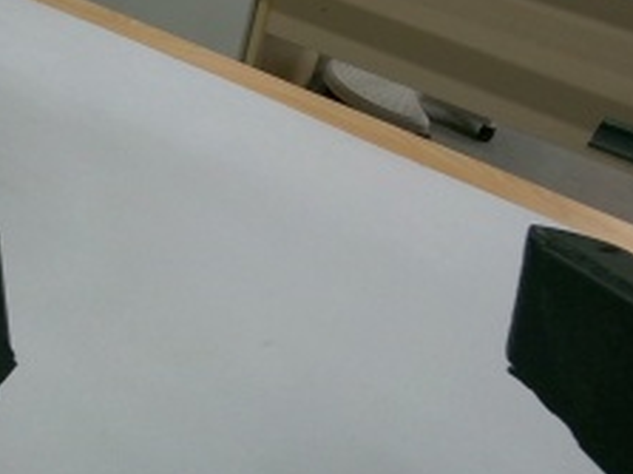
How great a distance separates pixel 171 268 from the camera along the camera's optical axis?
0.879 ft

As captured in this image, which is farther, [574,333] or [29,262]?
[29,262]

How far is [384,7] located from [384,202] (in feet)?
3.861

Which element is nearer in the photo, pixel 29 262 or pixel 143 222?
pixel 29 262

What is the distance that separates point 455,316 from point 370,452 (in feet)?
0.323

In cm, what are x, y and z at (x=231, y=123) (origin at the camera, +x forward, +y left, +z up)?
(39.6, 5.6, 7.4)

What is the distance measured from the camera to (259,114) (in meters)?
0.417

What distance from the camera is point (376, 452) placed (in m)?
0.224

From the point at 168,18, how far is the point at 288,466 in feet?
5.150

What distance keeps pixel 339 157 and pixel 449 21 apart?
110.9 cm

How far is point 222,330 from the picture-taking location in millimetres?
248

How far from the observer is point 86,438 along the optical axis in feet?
0.625

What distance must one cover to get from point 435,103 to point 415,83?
637 mm

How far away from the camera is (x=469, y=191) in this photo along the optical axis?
0.412 meters

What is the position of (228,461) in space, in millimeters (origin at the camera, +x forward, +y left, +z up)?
(202, 29, -73)

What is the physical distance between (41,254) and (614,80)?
1326mm

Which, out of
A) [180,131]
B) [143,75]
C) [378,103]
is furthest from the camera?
[378,103]

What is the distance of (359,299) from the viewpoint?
0.954ft

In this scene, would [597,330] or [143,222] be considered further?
[143,222]

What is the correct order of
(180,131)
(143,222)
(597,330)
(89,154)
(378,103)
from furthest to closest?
(378,103), (180,131), (89,154), (143,222), (597,330)

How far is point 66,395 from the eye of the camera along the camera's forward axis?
7.88 inches

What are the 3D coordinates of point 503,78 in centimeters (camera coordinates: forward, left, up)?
(140.9, -39.4, 34.4)

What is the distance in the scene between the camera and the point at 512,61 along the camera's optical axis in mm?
1385
